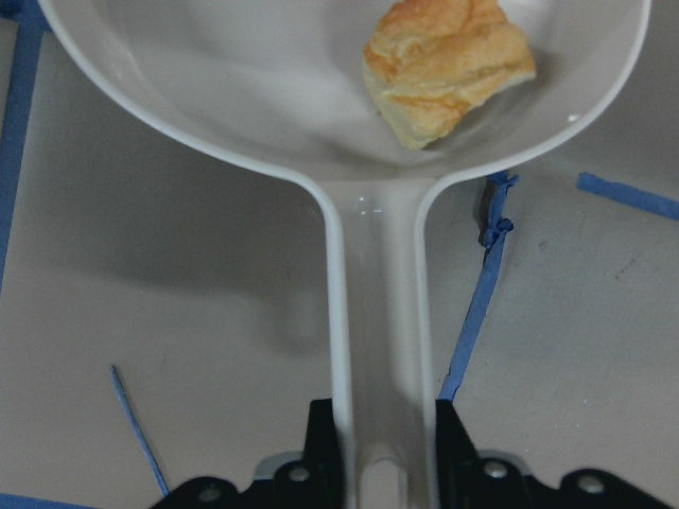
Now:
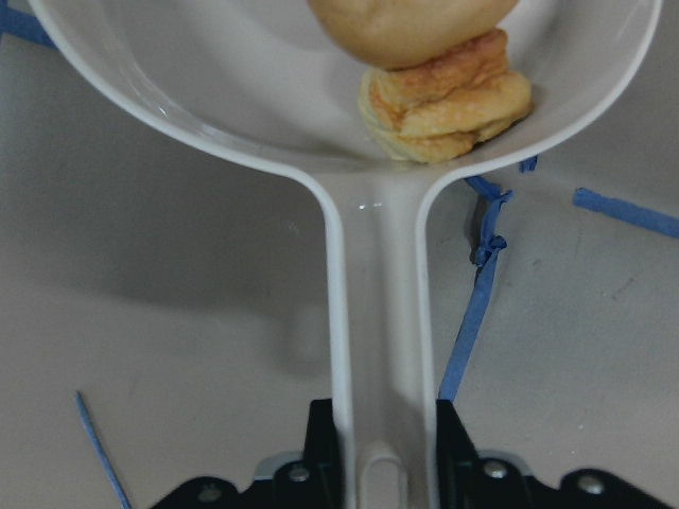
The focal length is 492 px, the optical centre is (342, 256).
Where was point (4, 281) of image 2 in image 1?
[45, 263]
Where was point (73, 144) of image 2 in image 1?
[108, 135]
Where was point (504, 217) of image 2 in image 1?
[511, 201]
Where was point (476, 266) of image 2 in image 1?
[485, 247]
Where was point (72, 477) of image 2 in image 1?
[107, 446]
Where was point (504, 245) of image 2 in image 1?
[511, 227]
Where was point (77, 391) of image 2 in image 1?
[112, 366]
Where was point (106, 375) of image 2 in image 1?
[139, 351]
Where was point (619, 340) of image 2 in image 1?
[621, 319]
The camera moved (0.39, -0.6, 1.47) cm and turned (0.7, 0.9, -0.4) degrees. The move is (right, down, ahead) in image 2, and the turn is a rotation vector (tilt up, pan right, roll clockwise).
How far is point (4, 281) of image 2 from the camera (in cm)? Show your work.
Same point in image 1: (45, 263)
Lens distortion: small
Without the rotation = (45, 263) rotated by (-0.7, -0.9, 0.4) degrees = (34, 267)
Disparity in x = 34 - 4 = 30 px
Pixels from centre = 34 - 342 = -308 px
Depth = (focal length * move right - pixels from centre * move ahead) / disparity = (492 * 0.39 - (-308) * 1.47) / 30 = (191.88 - (-452.76)) / 30 = 644.64 / 30 = 21.5 cm
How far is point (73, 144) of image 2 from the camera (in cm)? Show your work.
Same point in image 1: (108, 135)
Lens distortion: small
Without the rotation = (108, 135) rotated by (-0.7, -0.9, 0.4) degrees = (100, 139)
Disparity in x = 100 - 73 = 27 px
Pixels from centre = 100 - 342 = -242 px
Depth = (focal length * move right - pixels from centre * move ahead) / disparity = (492 * 0.39 - (-242) * 1.47) / 27 = (191.88 - (-355.74)) / 27 = 547.62 / 27 = 20.3 cm
